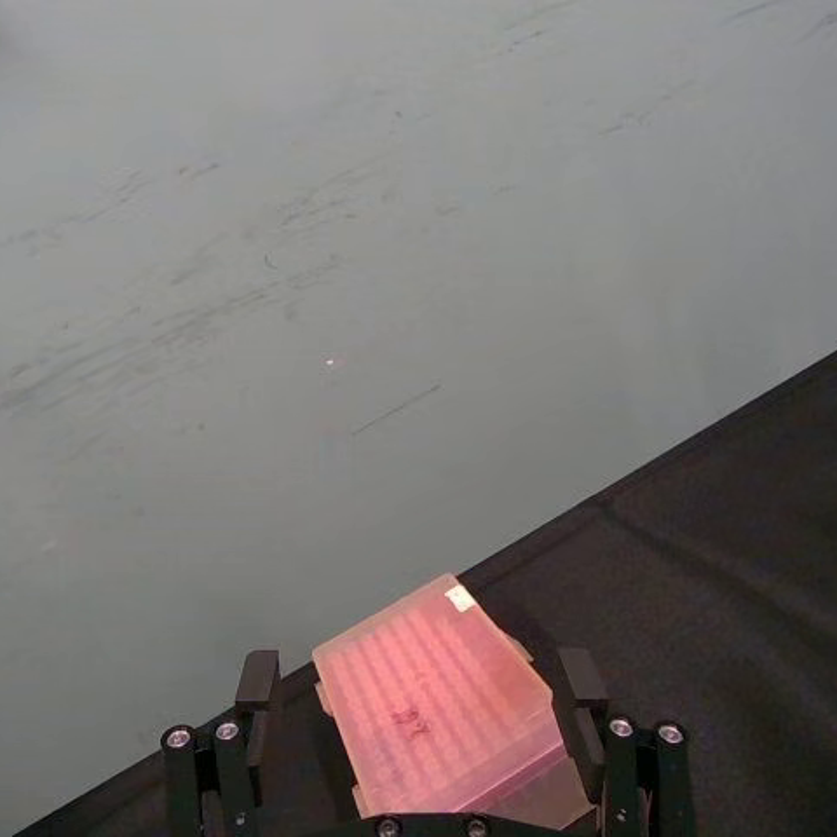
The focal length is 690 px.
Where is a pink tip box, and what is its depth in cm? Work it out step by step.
Location: (442, 710)
Edges: (349, 759), (526, 658)
Size in pixels = √((526 − 349)² + (759 − 658)²) = 204 px
Physical size ≈ 7.6 cm
Distance = focal length × physical size ÷ size in pixels = 690 × 7.6 ÷ 204 = 25.7 cm
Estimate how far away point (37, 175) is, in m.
0.603
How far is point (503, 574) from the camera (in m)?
0.407
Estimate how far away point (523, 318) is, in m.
0.800
